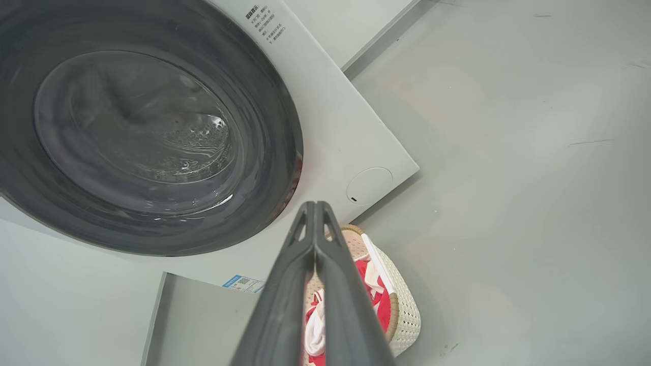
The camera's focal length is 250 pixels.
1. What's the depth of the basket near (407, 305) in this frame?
about 38.1cm
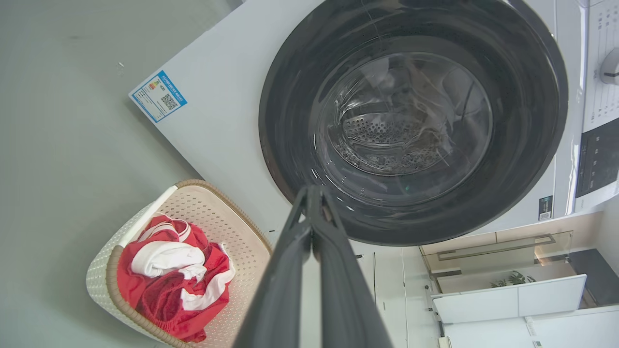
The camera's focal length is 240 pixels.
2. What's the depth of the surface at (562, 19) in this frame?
about 24.8cm
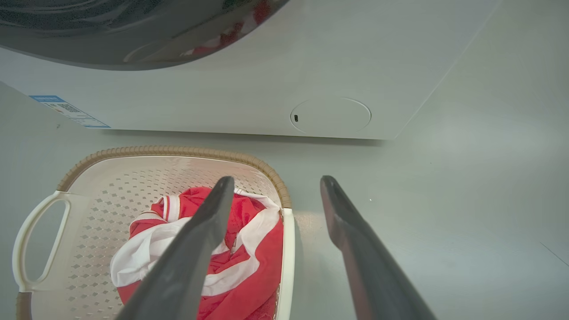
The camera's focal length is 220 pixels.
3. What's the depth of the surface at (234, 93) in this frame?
about 26.4cm
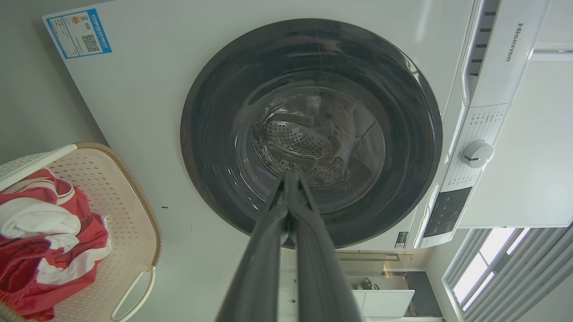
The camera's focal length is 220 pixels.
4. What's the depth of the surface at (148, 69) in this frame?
about 37.2cm
